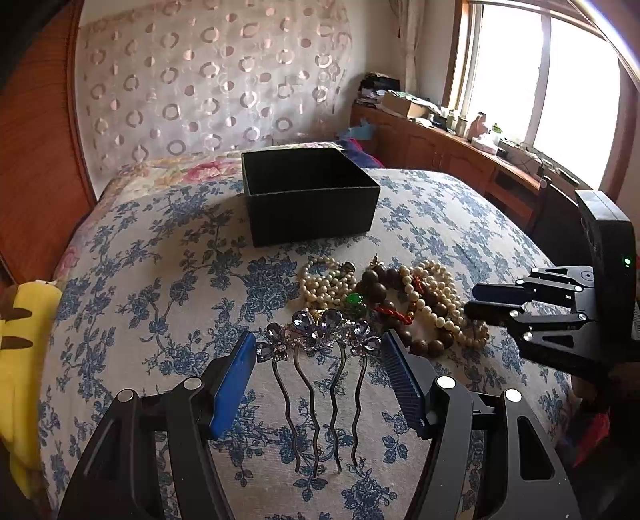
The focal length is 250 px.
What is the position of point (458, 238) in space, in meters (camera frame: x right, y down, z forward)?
(0.180, -0.043, 0.281)

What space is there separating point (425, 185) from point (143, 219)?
45.0 cm

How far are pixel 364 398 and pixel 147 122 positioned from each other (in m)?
2.205

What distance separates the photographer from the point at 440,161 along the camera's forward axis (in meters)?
1.324

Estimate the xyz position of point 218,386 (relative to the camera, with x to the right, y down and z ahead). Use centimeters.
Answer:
(-3.4, 3.9, 7.2)

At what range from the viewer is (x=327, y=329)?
117mm

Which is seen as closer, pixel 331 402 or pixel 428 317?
pixel 331 402

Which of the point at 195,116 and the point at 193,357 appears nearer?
the point at 193,357

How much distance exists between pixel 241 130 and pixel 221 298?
2049 millimetres

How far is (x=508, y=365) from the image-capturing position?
156 mm

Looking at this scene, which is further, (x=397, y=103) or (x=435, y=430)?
(x=397, y=103)

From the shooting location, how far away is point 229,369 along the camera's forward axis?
8.3 cm

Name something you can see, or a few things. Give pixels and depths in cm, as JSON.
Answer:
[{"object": "black box", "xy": [309, 196], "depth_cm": 20.9}]

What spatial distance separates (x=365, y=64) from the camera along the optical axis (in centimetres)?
163.6

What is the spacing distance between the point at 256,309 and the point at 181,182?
105.9 cm

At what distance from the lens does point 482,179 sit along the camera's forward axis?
1.090 metres

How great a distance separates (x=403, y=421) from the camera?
0.424 feet

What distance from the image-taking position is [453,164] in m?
1.243
